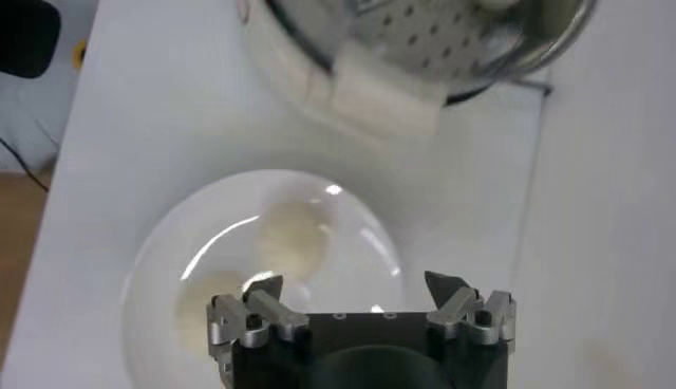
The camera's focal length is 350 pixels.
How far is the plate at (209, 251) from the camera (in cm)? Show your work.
Actual size ≈ 29.9 cm
Edges: (122, 325), (375, 217)
Apparent size = √((375 − 122)² + (325 − 217)²) = 275 px
Distance = focal length × actual size ÷ apparent size = 350 × 29.9 ÷ 275 = 38.1 cm
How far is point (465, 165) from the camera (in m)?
0.50
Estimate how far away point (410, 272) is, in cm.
46.9
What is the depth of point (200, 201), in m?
0.37
